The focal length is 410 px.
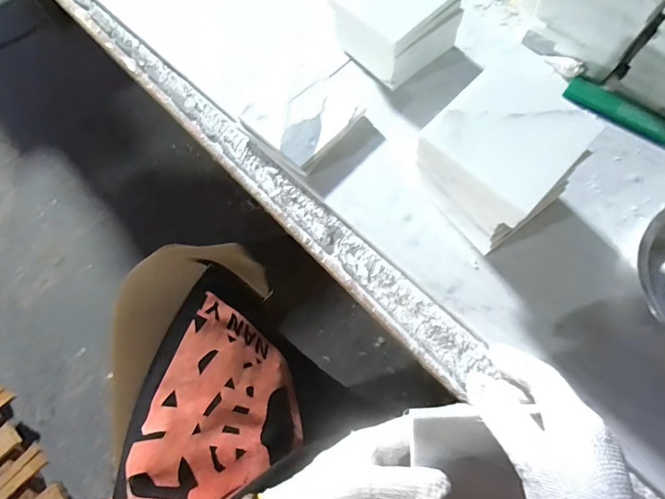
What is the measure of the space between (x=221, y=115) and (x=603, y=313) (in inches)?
17.58

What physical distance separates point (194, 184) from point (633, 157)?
1.19 metres

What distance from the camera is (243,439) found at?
1.342ft

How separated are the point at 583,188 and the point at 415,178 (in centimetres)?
16.6

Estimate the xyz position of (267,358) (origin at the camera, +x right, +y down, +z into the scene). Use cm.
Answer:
(-7.8, 13.0, 49.7)

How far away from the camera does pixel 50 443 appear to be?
1.13 metres

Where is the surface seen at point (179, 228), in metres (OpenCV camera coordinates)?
(-0.488, -0.066, 1.321)

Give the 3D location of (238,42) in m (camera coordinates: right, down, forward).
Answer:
(-0.153, -0.335, 0.672)

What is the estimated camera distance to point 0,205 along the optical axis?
135.0cm

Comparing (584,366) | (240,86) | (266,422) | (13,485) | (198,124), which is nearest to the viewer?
(584,366)

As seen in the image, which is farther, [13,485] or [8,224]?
[8,224]

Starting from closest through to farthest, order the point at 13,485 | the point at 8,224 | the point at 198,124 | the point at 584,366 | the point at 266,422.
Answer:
the point at 584,366
the point at 266,422
the point at 198,124
the point at 13,485
the point at 8,224

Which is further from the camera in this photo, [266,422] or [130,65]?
[130,65]

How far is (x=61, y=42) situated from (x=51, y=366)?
41.03 inches

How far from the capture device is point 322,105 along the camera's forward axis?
1.448 ft

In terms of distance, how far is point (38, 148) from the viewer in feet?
4.52

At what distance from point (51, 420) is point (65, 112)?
3.175 feet

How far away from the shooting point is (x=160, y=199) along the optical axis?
134.0 cm

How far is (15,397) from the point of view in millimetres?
1099

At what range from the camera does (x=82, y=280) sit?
1285 mm

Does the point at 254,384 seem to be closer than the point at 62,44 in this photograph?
Yes

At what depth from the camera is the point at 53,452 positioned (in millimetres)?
1122

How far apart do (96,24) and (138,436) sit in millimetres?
512
